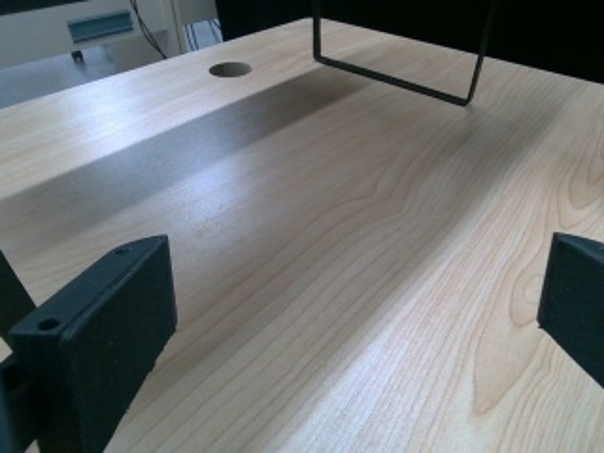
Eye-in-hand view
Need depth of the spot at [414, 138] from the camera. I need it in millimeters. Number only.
321

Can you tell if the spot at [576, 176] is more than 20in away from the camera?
no

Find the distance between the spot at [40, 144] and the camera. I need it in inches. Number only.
12.2

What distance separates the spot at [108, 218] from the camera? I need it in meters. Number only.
0.243

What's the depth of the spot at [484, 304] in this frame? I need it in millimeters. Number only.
191

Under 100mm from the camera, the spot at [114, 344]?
yes

